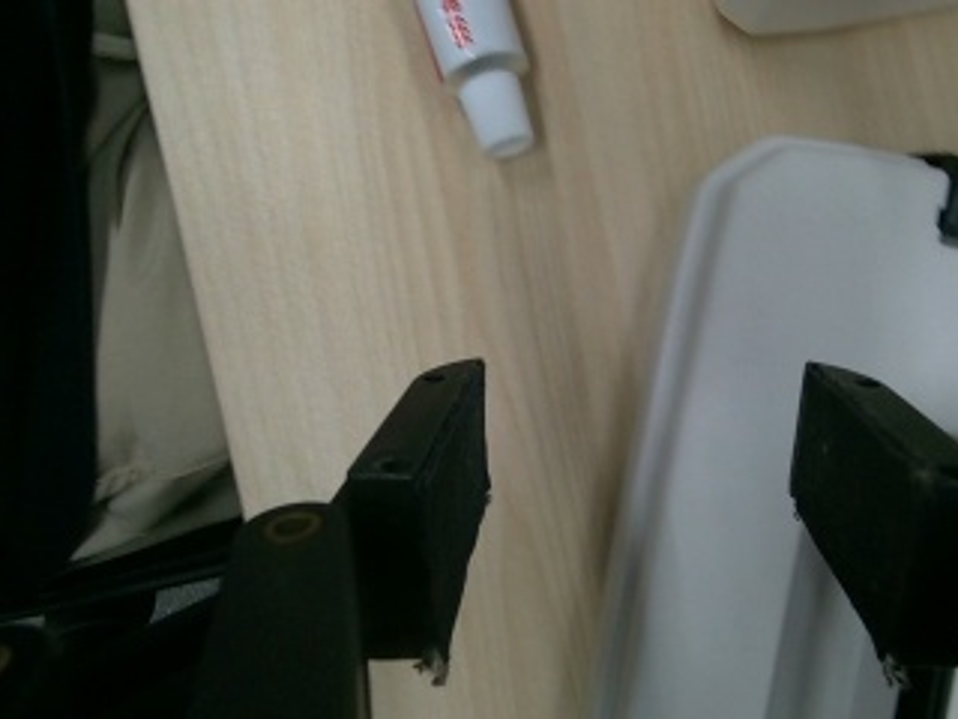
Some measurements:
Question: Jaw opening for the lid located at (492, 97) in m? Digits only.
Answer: 0.013

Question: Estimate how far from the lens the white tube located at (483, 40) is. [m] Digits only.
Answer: 0.148

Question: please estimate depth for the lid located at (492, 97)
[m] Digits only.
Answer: 0.152

